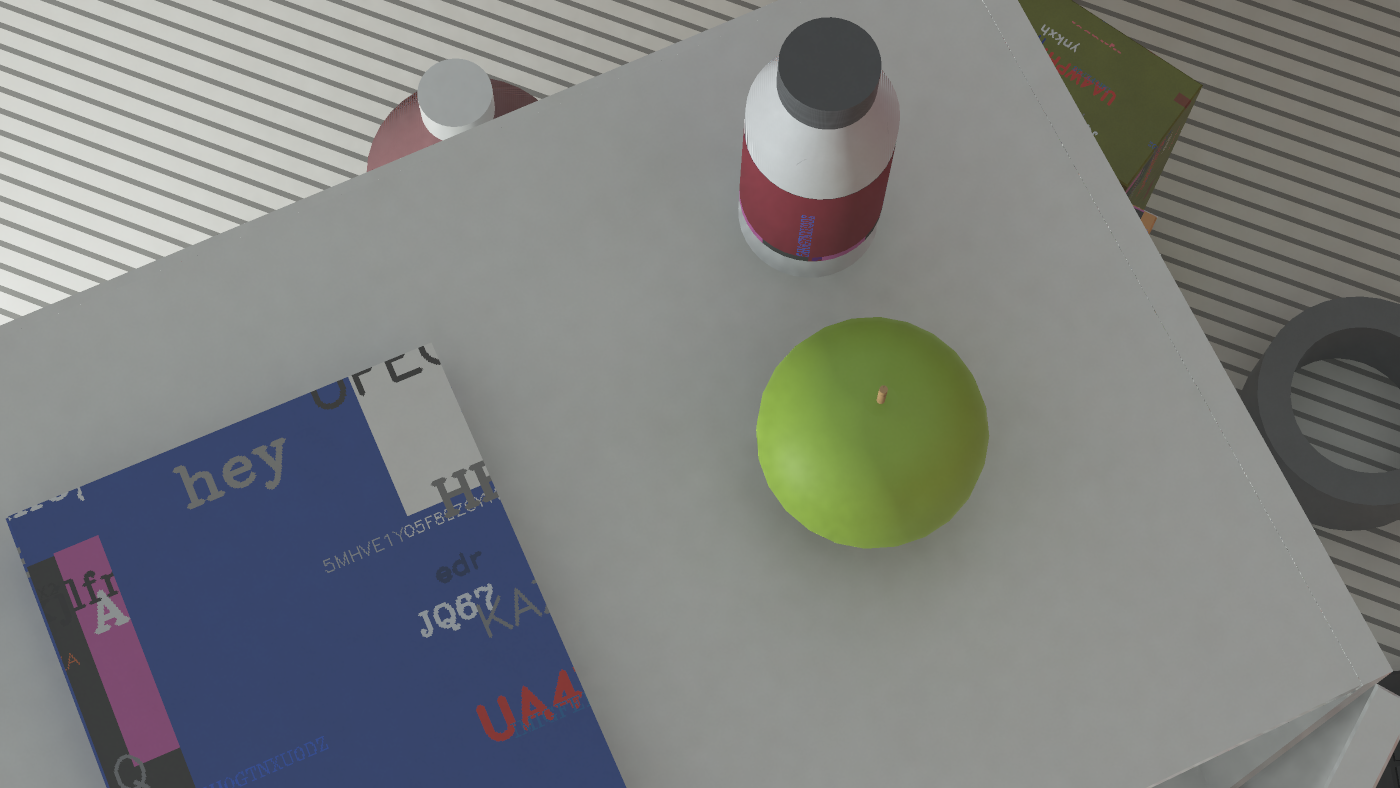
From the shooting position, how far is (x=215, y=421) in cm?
81.5

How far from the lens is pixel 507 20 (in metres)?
1.36

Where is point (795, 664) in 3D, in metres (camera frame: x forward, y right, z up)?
(0.793, 0.030, -0.085)

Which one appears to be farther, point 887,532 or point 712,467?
point 712,467

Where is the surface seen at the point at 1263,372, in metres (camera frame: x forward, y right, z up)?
(1.257, 0.280, 0.011)

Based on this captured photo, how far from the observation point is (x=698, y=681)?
79.1cm

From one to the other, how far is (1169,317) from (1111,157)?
0.35m

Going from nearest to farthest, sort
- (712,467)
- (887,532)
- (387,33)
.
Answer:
(887,532) → (712,467) → (387,33)

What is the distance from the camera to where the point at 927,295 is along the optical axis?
32.75 inches

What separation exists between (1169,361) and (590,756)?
9.07 inches

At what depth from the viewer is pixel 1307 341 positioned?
1263 millimetres

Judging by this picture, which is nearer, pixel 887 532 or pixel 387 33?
pixel 887 532

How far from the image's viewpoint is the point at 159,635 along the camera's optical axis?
30.42 inches

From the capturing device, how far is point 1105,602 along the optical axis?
2.626ft

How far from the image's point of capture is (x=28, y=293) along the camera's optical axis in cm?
131.2

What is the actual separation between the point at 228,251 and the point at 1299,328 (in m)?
0.63

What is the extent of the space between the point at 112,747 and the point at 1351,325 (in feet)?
2.38

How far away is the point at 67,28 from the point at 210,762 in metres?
0.70

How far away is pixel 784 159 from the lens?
0.76 meters

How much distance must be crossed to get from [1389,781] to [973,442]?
55.5 cm

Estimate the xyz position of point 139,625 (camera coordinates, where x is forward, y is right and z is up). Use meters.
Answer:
(0.774, -0.171, -0.071)

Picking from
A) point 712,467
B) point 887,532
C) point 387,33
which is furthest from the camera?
point 387,33
